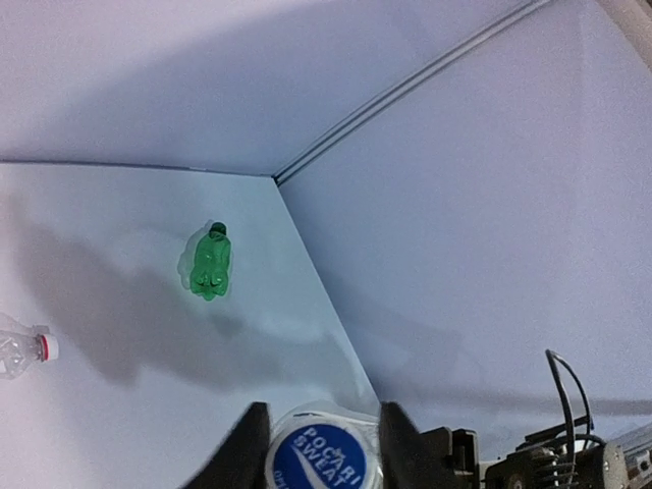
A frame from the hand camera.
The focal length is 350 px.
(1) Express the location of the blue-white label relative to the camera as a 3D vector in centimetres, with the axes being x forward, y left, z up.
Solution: (7.8, 0.1, -5.6)
